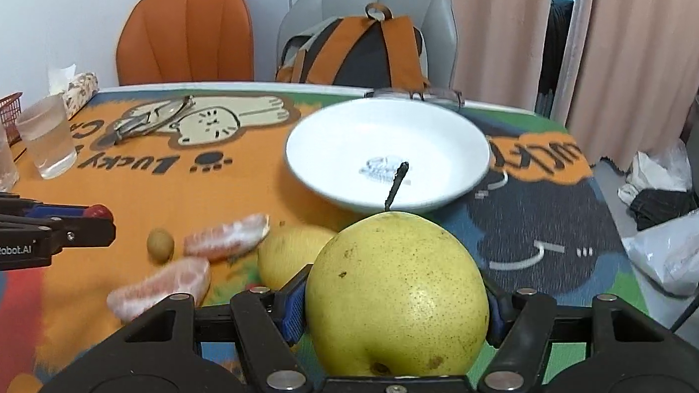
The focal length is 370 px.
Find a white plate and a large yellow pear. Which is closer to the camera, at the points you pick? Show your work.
White plate: pixel (330, 134), depth ≈ 40.7 cm
Large yellow pear: pixel (398, 295), depth ≈ 9.0 cm
Comparison: 9.0 < 40.7
Closer to the camera: large yellow pear
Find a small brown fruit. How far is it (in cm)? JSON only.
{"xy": [161, 242], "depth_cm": 26.5}
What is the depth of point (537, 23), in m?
1.361
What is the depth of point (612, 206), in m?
1.499
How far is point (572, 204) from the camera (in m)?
0.359
